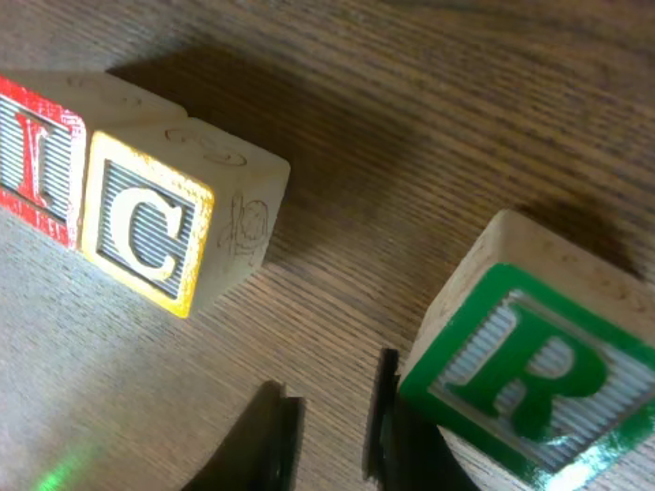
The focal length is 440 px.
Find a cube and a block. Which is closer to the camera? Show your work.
Cube: at (47, 108), depth ≈ 8.6 cm
Block: at (550, 373), depth ≈ 6.4 cm
Compare the depths: 6.4 < 8.6
Answer: block
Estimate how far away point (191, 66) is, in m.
0.104
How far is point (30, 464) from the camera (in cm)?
21.0
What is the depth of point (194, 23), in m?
0.100
